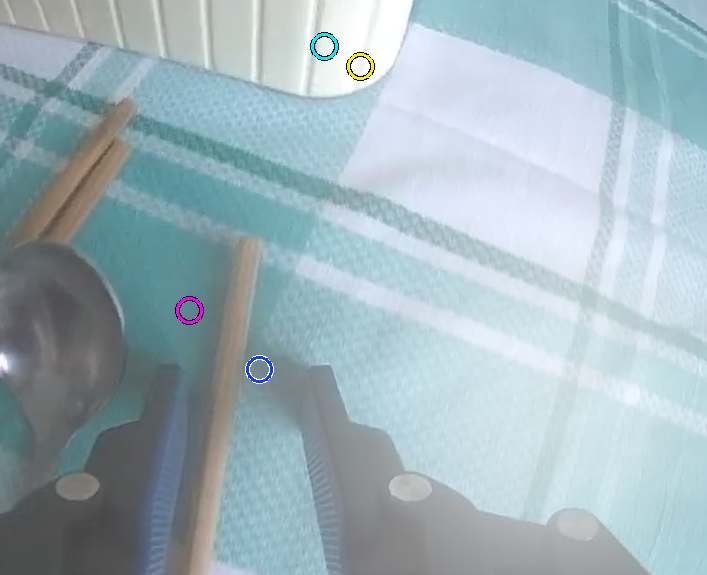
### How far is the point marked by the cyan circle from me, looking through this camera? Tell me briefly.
Approximately 13.8 cm.

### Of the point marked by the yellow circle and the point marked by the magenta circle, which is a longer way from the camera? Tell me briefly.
The point marked by the yellow circle.

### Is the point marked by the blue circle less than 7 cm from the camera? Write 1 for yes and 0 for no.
0

